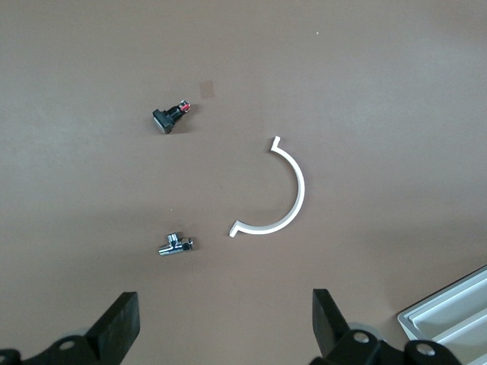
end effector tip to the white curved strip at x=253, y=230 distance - 36.9 cm
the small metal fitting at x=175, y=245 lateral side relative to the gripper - left
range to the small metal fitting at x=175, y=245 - 53.1 cm
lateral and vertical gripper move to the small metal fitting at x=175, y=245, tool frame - 11.7 cm left and 7.7 cm down
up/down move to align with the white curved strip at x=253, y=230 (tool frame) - 5.0 cm down
